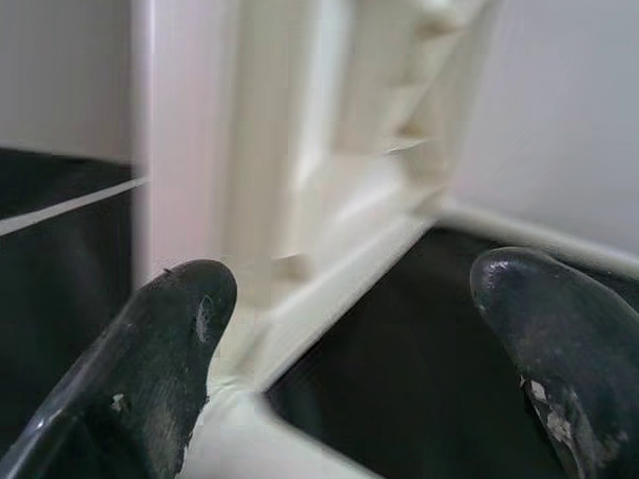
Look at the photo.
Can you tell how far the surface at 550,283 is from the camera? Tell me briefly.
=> The depth is 7.8 cm.
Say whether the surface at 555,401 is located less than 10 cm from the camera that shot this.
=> yes
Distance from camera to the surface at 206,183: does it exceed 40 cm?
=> no
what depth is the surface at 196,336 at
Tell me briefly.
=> It's roughly 7.8 cm from the lens.
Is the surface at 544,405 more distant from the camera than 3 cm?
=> yes
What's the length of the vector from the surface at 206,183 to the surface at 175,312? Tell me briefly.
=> approx 9.4 cm
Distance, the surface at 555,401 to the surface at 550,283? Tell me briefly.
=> 2.1 cm or so.
